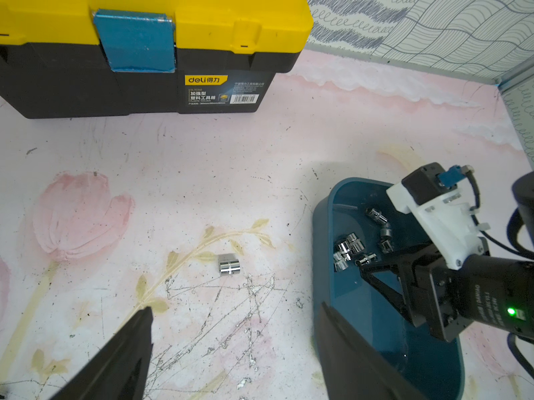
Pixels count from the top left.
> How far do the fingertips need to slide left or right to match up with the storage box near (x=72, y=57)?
15.5 cm to the left, approximately.
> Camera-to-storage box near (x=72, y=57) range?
Maybe 21.3 cm.
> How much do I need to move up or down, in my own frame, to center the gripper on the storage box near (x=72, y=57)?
Move 10.1 cm up.
